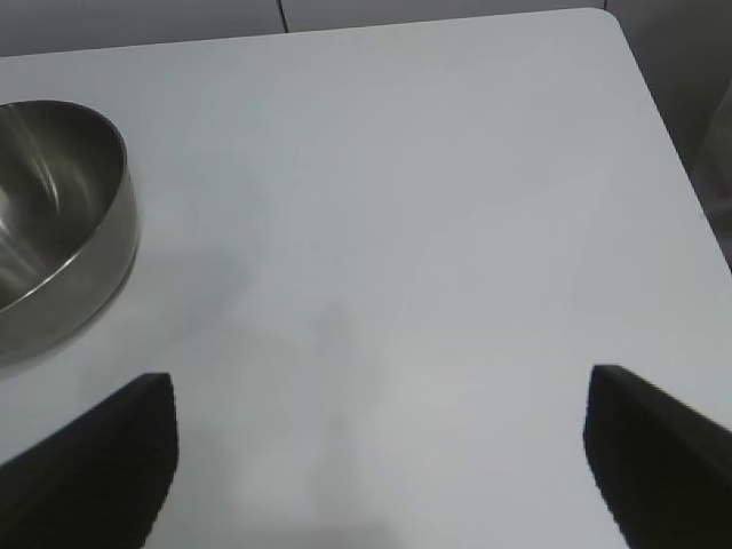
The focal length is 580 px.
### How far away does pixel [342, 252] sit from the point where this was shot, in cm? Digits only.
40.3

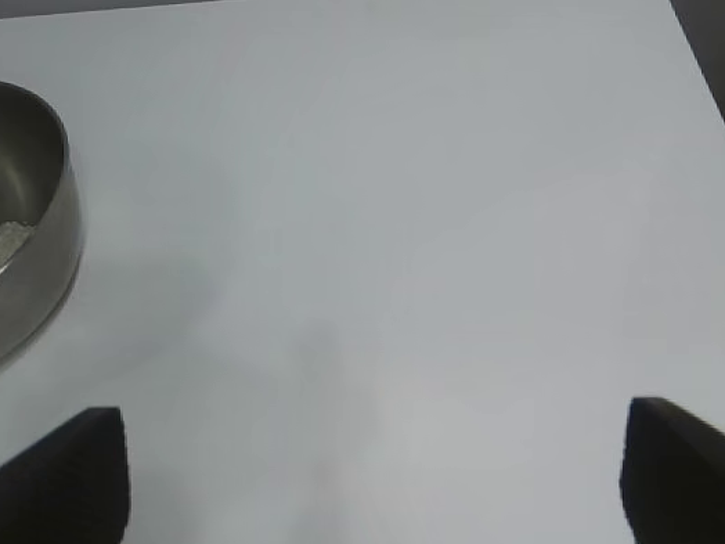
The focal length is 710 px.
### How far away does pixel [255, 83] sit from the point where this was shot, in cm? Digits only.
51.8

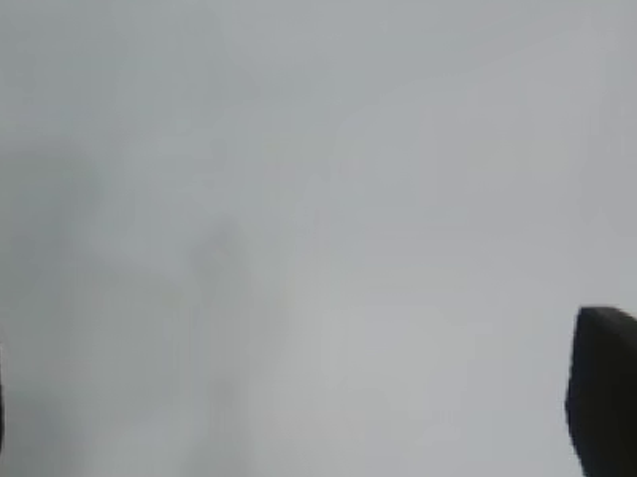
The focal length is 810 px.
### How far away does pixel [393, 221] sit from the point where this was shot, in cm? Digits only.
37.5

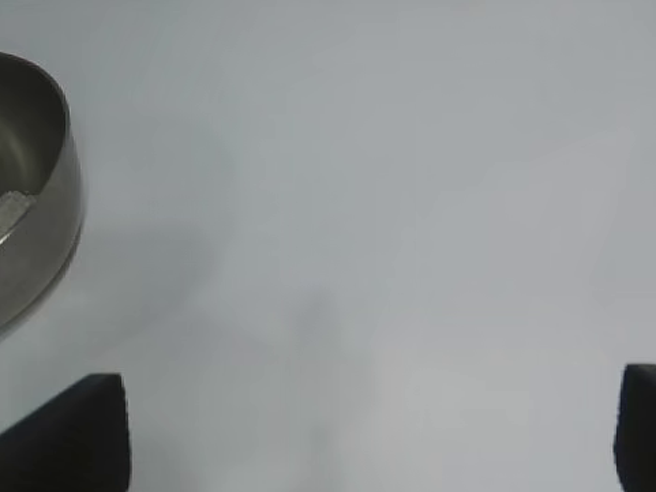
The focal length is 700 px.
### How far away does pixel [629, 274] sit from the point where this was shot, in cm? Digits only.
36.8

